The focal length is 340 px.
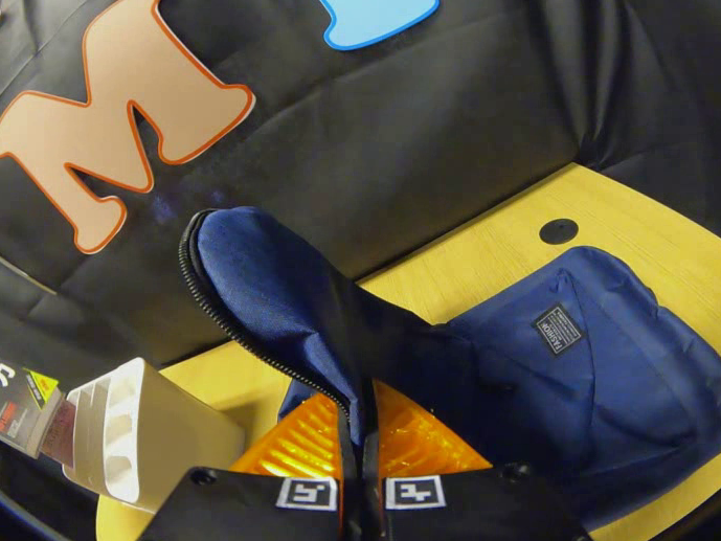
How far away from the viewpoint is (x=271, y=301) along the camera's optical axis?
11.1cm

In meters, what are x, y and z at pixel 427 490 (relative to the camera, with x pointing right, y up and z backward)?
(0.017, -0.064, -0.066)

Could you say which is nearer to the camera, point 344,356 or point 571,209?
point 344,356

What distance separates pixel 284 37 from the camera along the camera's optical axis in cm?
30.0

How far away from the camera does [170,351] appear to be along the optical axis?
588 millimetres

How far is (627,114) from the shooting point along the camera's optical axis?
0.389 metres

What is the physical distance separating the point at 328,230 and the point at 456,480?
425 mm

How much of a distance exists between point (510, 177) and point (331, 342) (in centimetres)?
46.9

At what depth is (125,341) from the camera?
540mm

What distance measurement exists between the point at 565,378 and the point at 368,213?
0.344 m

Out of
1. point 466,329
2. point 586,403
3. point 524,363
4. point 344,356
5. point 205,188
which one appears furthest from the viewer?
point 205,188

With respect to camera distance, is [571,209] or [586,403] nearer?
[586,403]

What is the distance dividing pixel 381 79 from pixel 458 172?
0.186 meters

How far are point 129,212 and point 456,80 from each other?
497mm

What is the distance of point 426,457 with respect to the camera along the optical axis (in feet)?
0.288

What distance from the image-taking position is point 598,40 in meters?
0.303

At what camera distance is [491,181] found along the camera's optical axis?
0.466 meters

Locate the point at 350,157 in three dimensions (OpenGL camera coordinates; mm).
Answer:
(-14, 164, -407)

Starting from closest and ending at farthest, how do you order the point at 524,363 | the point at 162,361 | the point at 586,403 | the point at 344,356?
the point at 344,356 → the point at 586,403 → the point at 524,363 → the point at 162,361

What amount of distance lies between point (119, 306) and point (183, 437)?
327 mm

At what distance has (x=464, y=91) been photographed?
37.1cm

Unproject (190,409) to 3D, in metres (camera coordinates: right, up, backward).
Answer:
(-0.210, -0.203, -0.348)

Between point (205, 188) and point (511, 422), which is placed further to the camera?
point (205, 188)
